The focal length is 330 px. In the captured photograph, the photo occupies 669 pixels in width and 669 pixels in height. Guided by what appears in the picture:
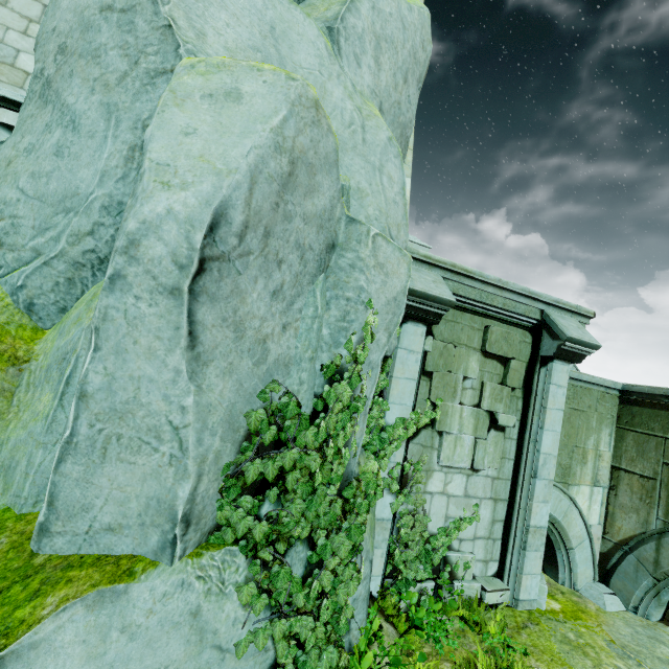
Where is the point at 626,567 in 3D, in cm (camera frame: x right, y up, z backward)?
(640, -510, -733)

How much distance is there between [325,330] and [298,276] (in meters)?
0.64

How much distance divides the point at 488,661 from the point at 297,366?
17.9 ft

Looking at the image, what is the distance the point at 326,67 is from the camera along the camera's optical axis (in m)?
4.42

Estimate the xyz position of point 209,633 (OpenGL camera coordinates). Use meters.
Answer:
(-0.96, -2.31, -2.58)

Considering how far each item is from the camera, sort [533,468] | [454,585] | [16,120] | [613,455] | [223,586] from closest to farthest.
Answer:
[223,586] → [16,120] → [454,585] → [533,468] → [613,455]

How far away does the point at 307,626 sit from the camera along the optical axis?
2873 mm

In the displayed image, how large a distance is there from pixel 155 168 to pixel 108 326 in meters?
1.16

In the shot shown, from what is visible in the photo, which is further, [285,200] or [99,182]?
[99,182]

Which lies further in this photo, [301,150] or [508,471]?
[508,471]

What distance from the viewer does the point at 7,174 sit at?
382 centimetres

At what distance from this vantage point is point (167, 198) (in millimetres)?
2260

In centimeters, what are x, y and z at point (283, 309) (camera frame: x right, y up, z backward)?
(-47, 23, -312)

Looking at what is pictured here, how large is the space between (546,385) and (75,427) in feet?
24.6

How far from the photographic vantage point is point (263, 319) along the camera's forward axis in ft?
9.59

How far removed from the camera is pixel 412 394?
5.63m

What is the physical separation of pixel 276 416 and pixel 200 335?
3.10ft

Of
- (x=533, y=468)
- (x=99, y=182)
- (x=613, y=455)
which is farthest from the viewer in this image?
(x=613, y=455)

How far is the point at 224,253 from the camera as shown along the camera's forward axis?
2.46 meters

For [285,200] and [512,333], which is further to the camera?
[512,333]

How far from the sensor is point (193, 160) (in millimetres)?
2408

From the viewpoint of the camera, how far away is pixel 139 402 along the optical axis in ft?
7.90

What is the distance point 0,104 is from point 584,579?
43.8 ft
